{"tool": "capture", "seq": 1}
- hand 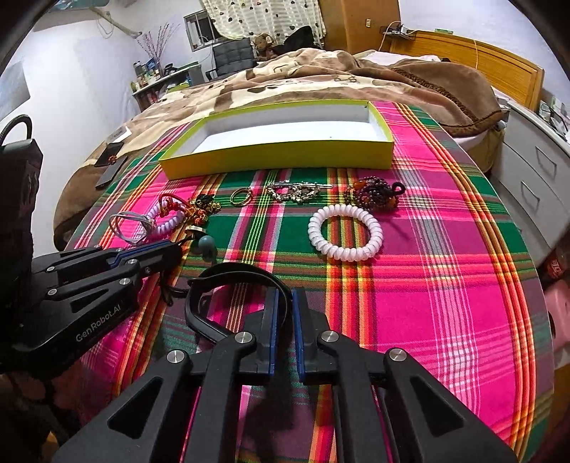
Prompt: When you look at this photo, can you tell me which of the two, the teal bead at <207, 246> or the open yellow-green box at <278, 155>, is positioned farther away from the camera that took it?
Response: That's the open yellow-green box.

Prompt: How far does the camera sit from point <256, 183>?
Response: It's 21.9 cm away.

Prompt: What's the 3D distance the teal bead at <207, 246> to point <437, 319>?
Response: I'd say 16.7 cm.

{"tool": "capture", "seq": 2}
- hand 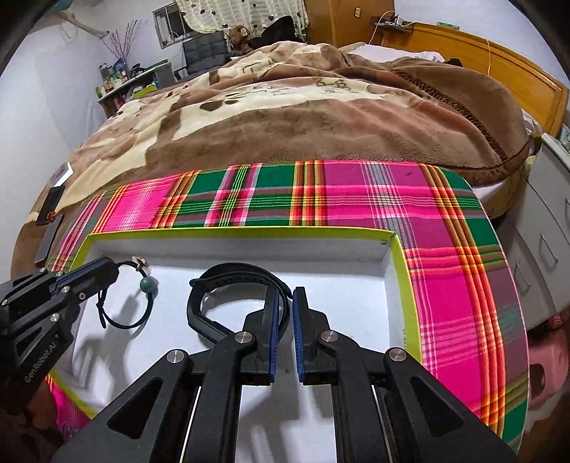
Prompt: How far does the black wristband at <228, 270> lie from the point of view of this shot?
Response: The black wristband at <228, 270> sits about 13.5 cm away.

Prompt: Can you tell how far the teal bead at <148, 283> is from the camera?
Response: Depth: 14.4 cm.

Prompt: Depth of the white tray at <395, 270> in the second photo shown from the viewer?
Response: The camera is 11.8 cm from the white tray at <395, 270> in the second photo shown.

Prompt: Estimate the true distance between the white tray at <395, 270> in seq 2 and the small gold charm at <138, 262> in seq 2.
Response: Around 19.0 cm.

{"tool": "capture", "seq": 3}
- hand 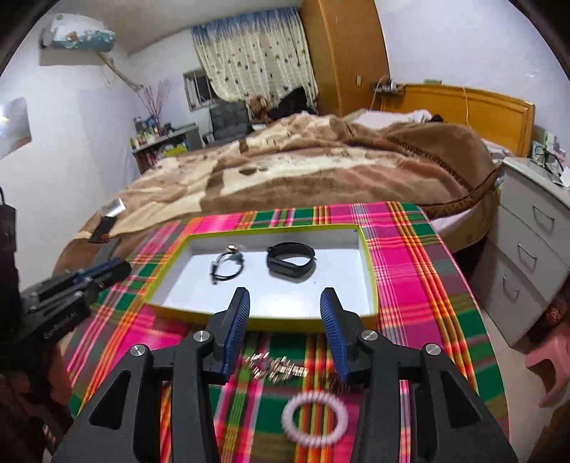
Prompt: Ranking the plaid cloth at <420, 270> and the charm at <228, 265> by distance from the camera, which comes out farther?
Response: The charm sits farther back.

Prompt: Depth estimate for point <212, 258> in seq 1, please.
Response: It's 16.0 cm away.

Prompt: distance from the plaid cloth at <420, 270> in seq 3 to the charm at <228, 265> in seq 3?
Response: Best guess: 27.3 cm.

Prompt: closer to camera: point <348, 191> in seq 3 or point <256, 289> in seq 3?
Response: Point <256, 289> in seq 3 is the nearer one.

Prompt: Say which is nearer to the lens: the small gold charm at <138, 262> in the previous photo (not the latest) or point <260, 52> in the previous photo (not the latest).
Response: It looks like the small gold charm at <138, 262> in the previous photo (not the latest) is nearer.

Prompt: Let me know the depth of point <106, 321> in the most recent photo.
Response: About 24.7 cm.

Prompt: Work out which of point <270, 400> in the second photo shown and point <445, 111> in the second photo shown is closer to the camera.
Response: Point <270, 400> in the second photo shown is in front.

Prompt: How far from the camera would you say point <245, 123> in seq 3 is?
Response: I'd say 222.1 cm.

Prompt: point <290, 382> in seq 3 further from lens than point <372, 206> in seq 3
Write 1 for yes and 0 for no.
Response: 0

